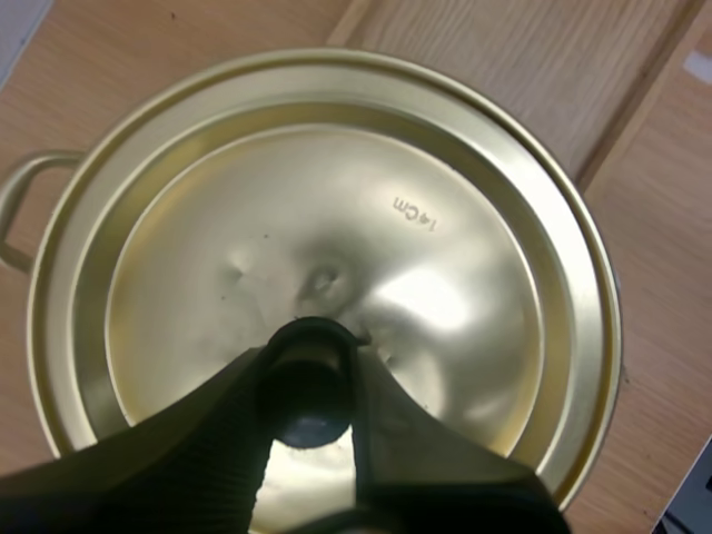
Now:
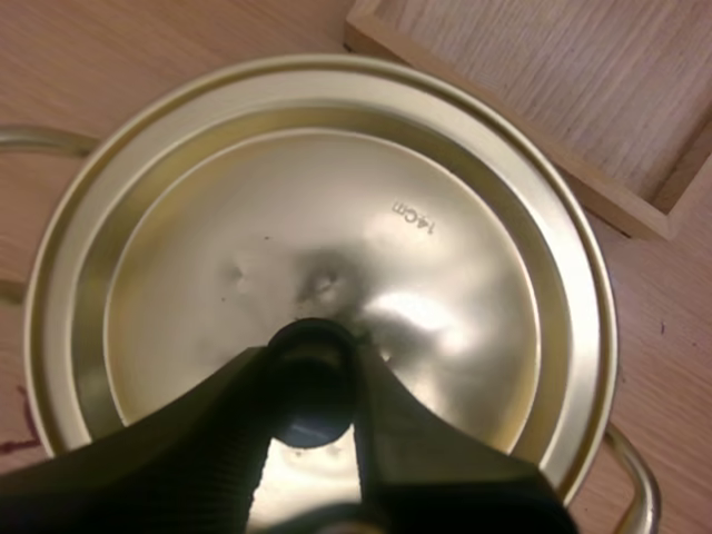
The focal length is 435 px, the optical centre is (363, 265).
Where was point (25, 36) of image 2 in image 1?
[78, 91]
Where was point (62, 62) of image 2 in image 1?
[103, 109]
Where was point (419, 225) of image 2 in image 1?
moved
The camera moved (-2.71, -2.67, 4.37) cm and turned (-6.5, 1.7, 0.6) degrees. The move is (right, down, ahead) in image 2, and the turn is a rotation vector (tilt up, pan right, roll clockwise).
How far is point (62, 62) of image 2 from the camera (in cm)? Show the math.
Match in image 1: (103, 109)
Lens distortion: small
With the camera's turn undone = (103, 109) rotated by (6.5, -1.7, -0.6) degrees = (70, 50)
Parallax in y = 50 − 62 = -12 px
Pixels from centre = 50 − 265 = -215 px
Depth = (focal length × move down − pixels from centre × move ahead) ÷ parallax = (435 × (-2.67) − (-215) × 4.37) ÷ (-12) = (-1161.45 − (-939.55)) ÷ (-12) = -221.9 ÷ (-12) = 18.5 cm
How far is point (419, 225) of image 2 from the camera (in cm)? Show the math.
Match in image 1: it moved, so can't triangulate
Depth ≈ 13.3 cm
